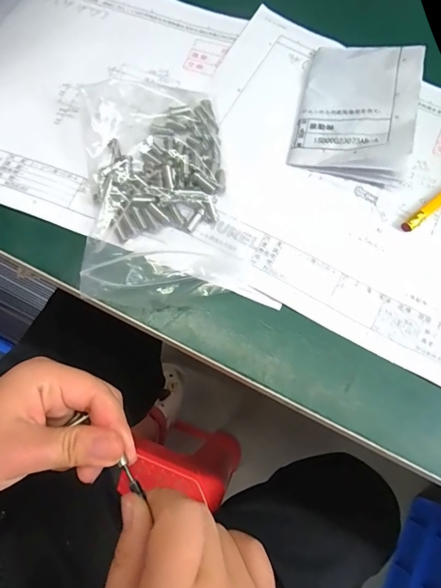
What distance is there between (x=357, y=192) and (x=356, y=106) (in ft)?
0.192

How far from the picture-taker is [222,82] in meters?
0.284

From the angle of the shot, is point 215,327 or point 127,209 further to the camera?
point 215,327

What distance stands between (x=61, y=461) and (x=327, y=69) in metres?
0.301

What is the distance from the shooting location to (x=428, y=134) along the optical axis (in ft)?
0.894

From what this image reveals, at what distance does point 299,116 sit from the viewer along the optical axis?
0.887 ft

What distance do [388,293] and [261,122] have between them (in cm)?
14.6

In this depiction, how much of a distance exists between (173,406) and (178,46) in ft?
1.980

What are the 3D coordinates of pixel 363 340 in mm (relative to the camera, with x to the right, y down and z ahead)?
(83, 27, 227)

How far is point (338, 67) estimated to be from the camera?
27.4 centimetres

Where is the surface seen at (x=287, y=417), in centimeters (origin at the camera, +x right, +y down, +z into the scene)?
(14.9, 27.5, 86.3)

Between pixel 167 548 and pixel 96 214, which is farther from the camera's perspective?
pixel 96 214

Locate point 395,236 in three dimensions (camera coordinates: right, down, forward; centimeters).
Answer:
(11.3, -3.7, 25.0)

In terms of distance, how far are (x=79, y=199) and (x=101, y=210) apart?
0.023 m

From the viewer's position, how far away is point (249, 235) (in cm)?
24.6

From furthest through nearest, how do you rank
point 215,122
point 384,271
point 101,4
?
point 101,4
point 215,122
point 384,271

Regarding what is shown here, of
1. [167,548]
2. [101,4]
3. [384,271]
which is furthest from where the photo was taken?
[101,4]

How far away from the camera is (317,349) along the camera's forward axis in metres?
0.281

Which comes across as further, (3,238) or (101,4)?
(101,4)

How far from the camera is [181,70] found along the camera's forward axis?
287mm

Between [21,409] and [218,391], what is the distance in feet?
2.337

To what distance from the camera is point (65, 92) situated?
0.907ft

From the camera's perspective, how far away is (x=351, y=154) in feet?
0.819
